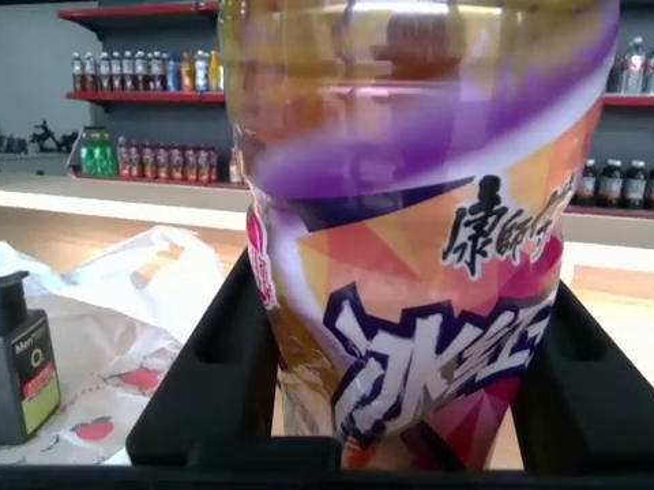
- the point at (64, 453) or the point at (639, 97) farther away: The point at (639, 97).
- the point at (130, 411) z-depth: 428 mm.
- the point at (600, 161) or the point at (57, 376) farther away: The point at (600, 161).
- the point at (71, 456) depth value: 377 mm.
